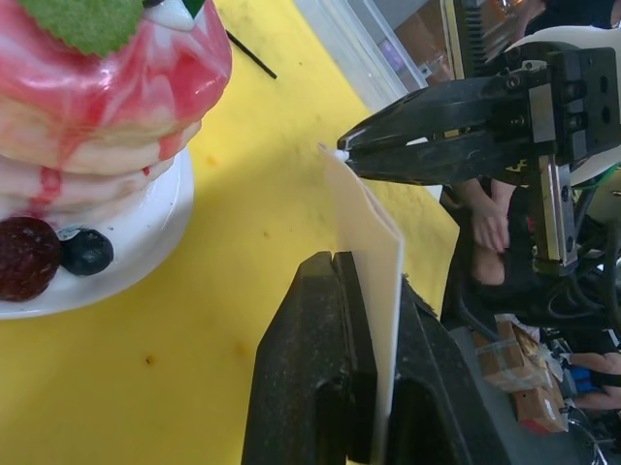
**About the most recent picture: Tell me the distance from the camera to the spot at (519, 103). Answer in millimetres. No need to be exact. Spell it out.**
One hundred twenty-nine millimetres.

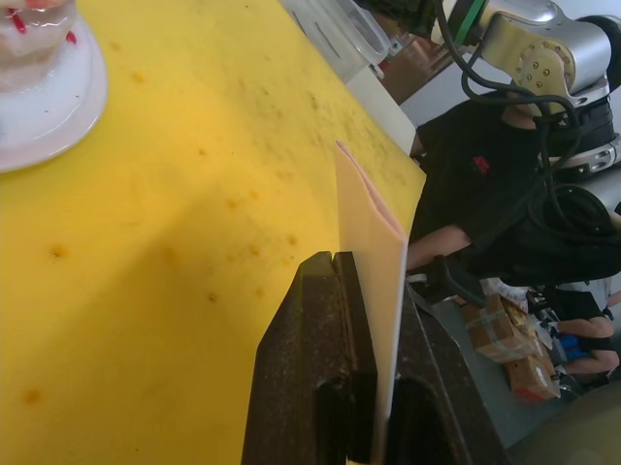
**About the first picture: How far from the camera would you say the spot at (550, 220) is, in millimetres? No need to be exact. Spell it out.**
One hundred thirty-nine millimetres.

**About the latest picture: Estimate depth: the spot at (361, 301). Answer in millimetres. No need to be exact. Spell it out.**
Sixty-three millimetres.

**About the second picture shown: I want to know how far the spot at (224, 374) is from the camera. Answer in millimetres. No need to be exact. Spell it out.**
Sixty-three millimetres.

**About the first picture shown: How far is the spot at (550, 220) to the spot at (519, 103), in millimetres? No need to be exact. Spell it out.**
Forty-four millimetres.

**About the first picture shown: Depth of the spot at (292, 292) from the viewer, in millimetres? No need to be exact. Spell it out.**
Sixty-eight millimetres.

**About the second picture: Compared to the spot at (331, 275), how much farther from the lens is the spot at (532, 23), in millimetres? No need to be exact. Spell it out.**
One hundred eighty-four millimetres.

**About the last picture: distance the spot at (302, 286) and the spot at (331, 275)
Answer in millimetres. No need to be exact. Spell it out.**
Six millimetres.

